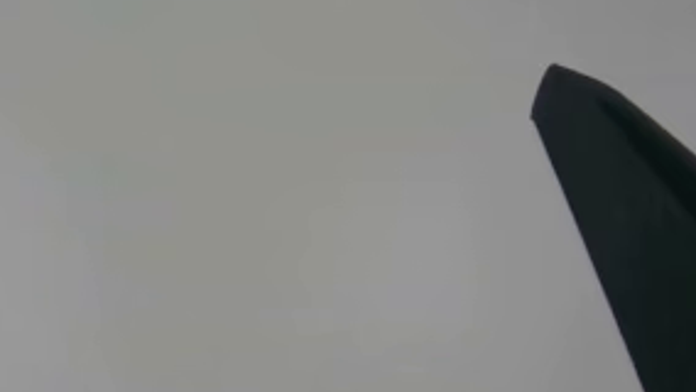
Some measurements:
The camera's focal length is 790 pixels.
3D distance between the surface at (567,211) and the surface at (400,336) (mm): 87
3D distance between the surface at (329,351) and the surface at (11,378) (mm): 99
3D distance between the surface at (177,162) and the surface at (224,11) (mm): 101
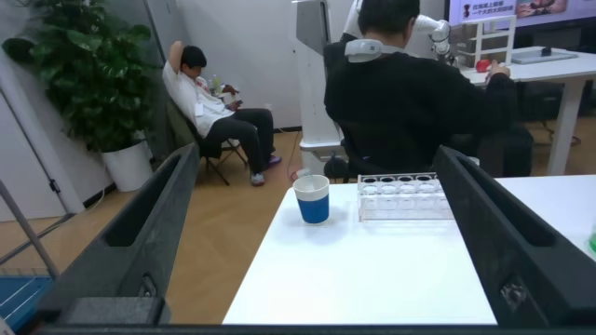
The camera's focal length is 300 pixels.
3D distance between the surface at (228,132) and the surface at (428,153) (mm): 1661
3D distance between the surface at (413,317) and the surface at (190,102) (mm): 2356
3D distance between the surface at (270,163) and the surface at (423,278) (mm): 2431
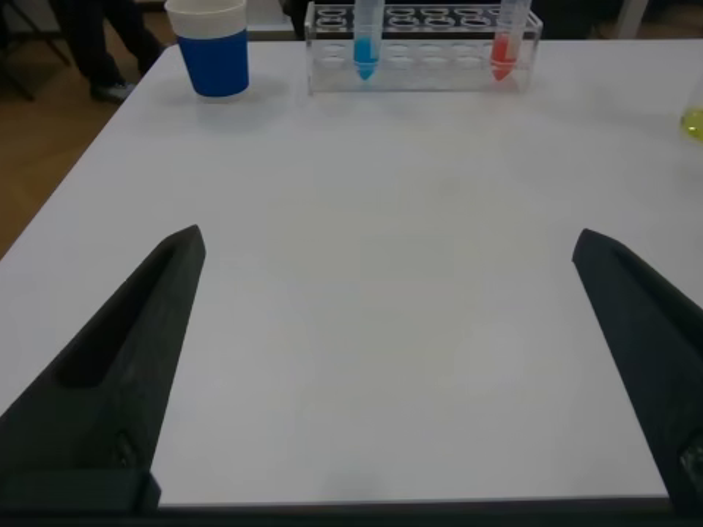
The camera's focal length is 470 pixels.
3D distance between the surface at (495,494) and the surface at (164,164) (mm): 358
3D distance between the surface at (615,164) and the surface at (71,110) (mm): 2257
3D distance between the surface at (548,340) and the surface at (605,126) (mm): 292
